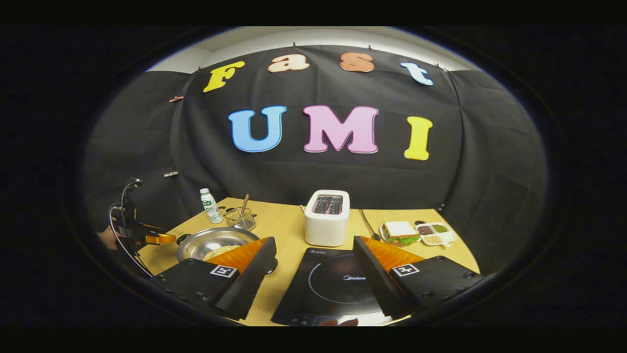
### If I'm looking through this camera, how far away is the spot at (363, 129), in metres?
0.599 m

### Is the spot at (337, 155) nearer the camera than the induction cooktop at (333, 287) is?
nope

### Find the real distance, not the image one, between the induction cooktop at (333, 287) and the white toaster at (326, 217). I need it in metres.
0.203 m

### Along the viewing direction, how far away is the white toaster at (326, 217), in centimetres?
37.5 cm

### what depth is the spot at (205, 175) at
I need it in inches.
29.8 in

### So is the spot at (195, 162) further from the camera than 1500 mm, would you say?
nope

